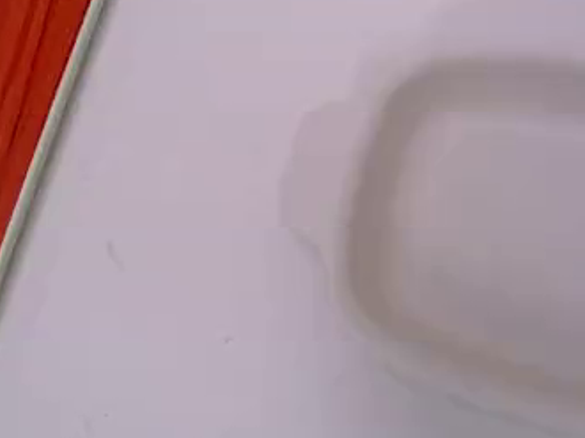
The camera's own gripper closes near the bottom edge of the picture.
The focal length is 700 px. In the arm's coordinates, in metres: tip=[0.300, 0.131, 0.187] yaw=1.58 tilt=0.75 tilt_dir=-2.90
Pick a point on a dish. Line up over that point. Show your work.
Dish: at (472, 80)
Going straight down, the gripper lands at: (381, 389)
Error right in the image ≈ 0.048 m
Error up in the image ≈ 0.130 m
Image right, in the arm's axes = (cos(yaw), sin(yaw)) = (cos(1.58), sin(1.58)) = (-0.009, 1.000)
Image up, in the arm's axes = (-sin(yaw), cos(yaw)) = (-1.000, -0.009)
Move = error right × image right + error up × image up = 0.048 × (-0.009, 1.000) + 0.130 × (-1.000, -0.009) = (-0.130, 0.047) m
New position = tip + move = (0.300, 0.131) + (-0.130, 0.047) = (0.170, 0.178) m
Length of the move = √((-0.130)² + 0.047²) = 0.138 m
Lined up before moving (within 0.02 m)? 0.138 ≥ 0.02, so no
